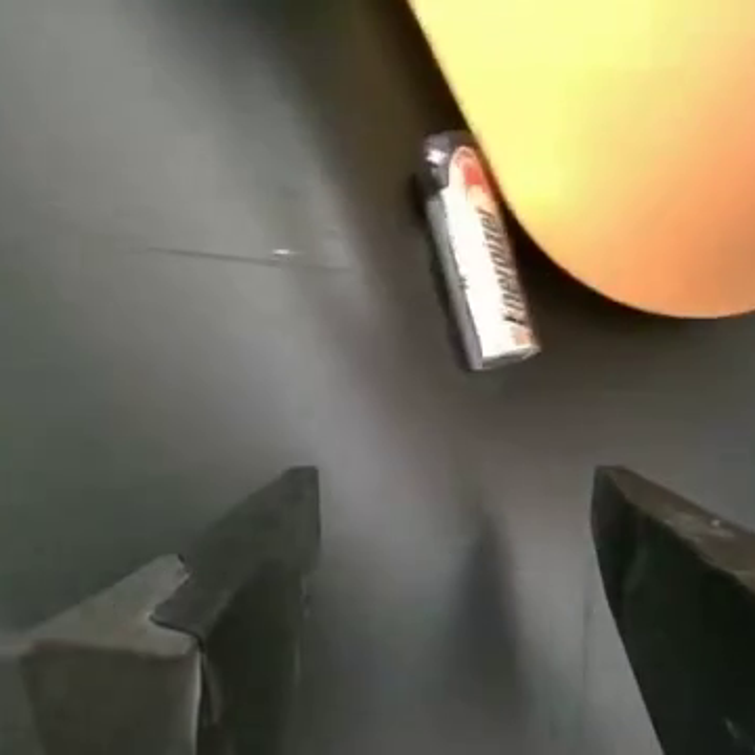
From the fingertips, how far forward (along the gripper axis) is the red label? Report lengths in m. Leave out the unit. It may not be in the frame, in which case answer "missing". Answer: 0.042
